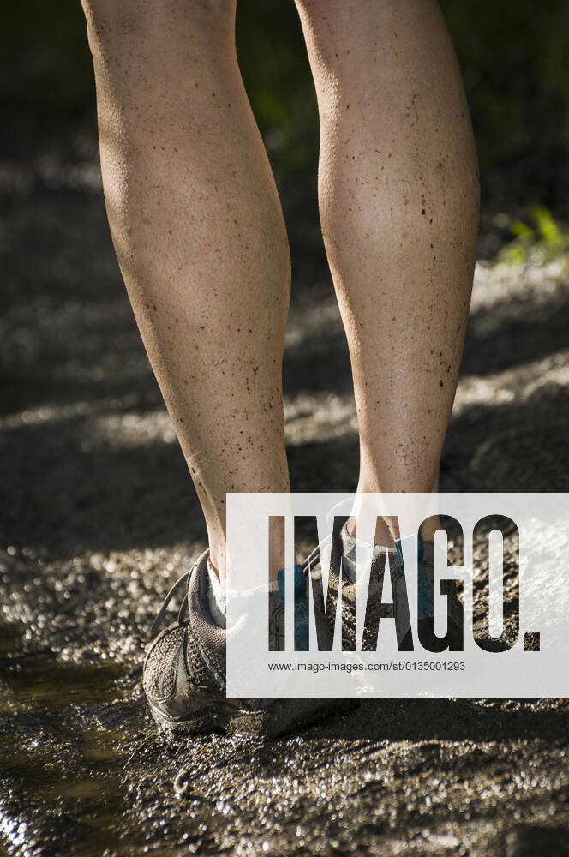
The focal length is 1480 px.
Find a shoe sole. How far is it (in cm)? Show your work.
Position in the image: (254, 718)
Endpoints: (157, 723), (357, 704)
Size in pixels = √((357 - 157)² + (723 - 704)²) = 201 px
Actual size ≈ 13.5 cm
Depth = focal length × actual size / size in pixels = 1480 × 13.5 / 201 = 99.4 cm
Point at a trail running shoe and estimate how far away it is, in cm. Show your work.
Position in the image: (204, 671)
Endpoints: (154, 621), (288, 731)
Size in pixels = √((288 - 154)² + (731 - 621)²) = 173 px
Actual size ≈ 11.8 cm
Depth = focal length × actual size / size in pixels = 1480 × 11.8 / 173 = 100.9 cm
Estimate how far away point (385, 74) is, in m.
0.976
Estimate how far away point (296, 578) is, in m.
0.995
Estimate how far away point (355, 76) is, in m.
0.979
